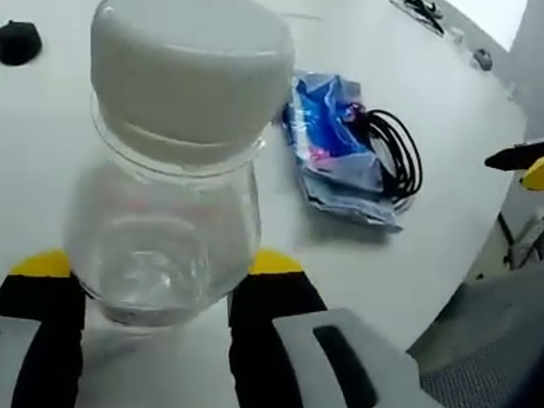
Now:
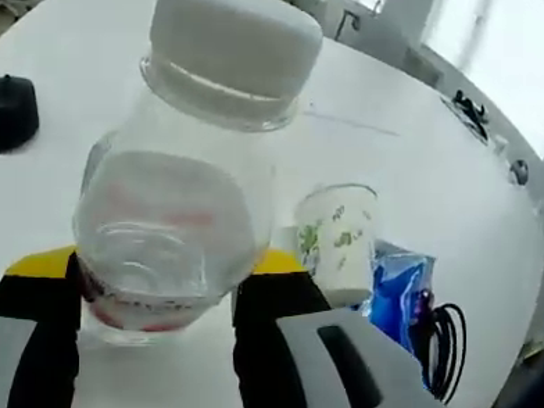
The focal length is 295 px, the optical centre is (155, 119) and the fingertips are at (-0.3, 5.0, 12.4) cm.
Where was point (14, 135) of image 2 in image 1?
[25, 53]
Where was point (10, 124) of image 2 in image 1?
[22, 44]
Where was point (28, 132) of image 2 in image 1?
[35, 50]
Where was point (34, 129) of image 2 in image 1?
[39, 47]
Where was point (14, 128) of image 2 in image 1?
[26, 47]
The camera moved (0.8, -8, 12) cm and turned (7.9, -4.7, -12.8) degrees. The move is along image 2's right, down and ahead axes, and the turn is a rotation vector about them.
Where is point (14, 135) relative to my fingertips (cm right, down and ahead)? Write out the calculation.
Match in image 1: (25, 53)
Lens distortion: too large to triangulate
Estimated depth ≈ 23.6 cm
Right of the camera ≈ -12.3 cm
Down from the camera ≈ 1.4 cm
From the fingertips = (right, down, depth) - fingertips = (-12.3, 1.4, 23.6) - (-0.3, 5.0, 12.4) = (-12.0, -3.6, 11.2) cm
Between the fingers? no
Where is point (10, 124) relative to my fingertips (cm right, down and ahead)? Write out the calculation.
Match in image 1: (22, 44)
Lens distortion: too large to triangulate
Estimated depth ≈ 23.2 cm
Right of the camera ≈ -12.5 cm
Down from the camera ≈ 0.4 cm
From the fingertips = (right, down, depth) - fingertips = (-12.5, 0.4, 23.2) - (-0.3, 5.0, 12.4) = (-12.2, -4.6, 10.8) cm
Between the fingers? no
